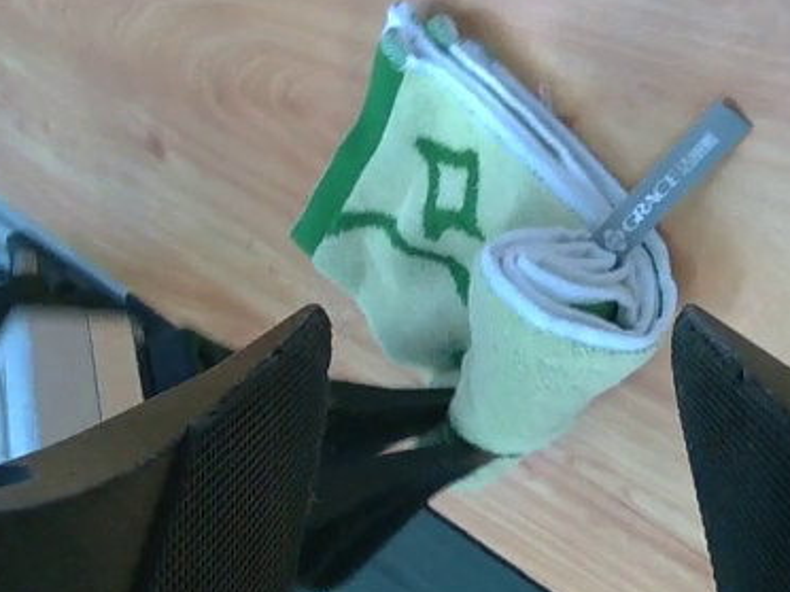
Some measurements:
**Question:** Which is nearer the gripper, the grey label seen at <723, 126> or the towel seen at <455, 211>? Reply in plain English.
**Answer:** It would be the grey label.

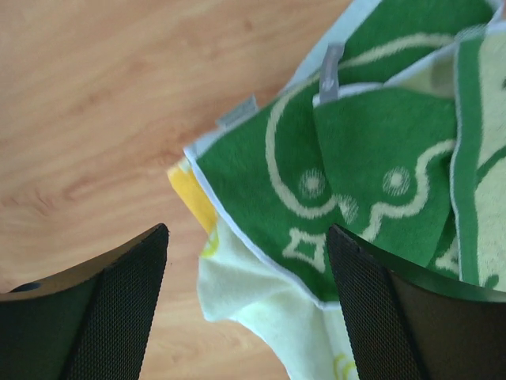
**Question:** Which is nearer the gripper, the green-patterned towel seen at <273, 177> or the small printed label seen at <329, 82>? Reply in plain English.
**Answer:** It would be the green-patterned towel.

